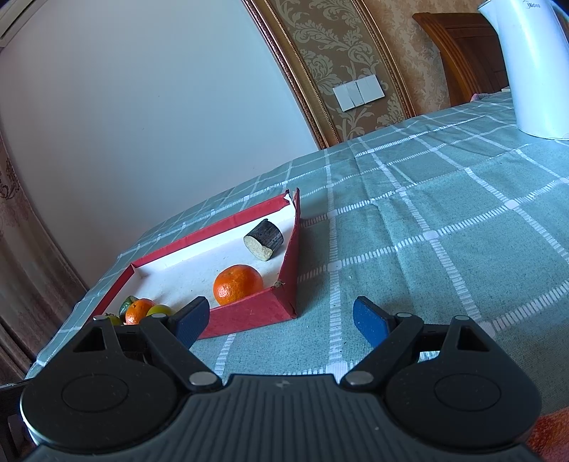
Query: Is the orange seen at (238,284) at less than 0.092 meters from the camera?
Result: no
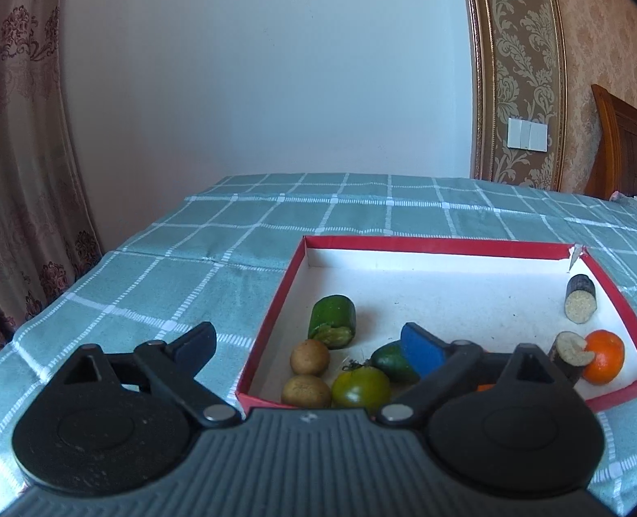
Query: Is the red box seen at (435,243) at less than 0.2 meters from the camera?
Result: no
